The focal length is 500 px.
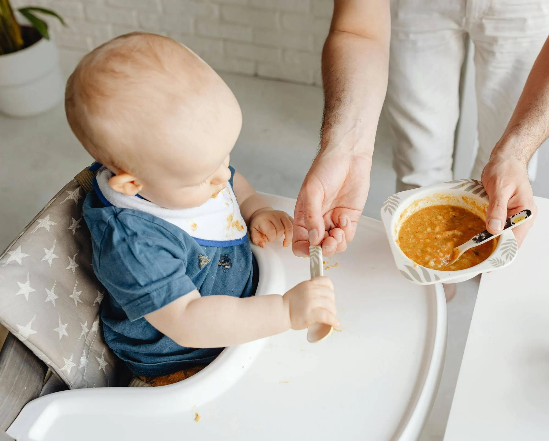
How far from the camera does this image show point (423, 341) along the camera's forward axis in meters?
0.78

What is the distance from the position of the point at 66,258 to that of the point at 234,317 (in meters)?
0.28

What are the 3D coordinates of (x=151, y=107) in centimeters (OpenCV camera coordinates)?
(-15, -14, 62)

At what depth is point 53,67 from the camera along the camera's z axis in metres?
2.24

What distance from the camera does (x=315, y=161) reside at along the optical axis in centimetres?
100

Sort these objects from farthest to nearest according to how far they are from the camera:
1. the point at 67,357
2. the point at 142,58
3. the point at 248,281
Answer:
1. the point at 248,281
2. the point at 67,357
3. the point at 142,58

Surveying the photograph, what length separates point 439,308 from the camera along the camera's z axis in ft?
2.64

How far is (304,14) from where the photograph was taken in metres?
2.17

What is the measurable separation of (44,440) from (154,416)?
0.16 m

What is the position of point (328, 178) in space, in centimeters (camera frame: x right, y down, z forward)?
(11, -8, 96)

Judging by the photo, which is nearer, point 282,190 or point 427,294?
point 427,294

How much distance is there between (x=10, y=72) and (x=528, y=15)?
1.92m

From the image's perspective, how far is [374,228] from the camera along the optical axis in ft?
3.08

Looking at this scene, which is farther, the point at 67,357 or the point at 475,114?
the point at 475,114

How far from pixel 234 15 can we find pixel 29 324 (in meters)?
1.91

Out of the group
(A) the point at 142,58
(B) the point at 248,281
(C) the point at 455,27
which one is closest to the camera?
(A) the point at 142,58

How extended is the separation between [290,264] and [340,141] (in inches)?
12.1

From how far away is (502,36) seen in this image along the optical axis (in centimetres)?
122

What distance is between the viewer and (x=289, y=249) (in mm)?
929

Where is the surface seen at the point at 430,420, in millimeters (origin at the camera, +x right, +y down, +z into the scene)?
(413, 530, 1326)

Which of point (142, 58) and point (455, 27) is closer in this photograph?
point (142, 58)

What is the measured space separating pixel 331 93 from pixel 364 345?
0.62 metres

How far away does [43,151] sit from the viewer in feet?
7.11
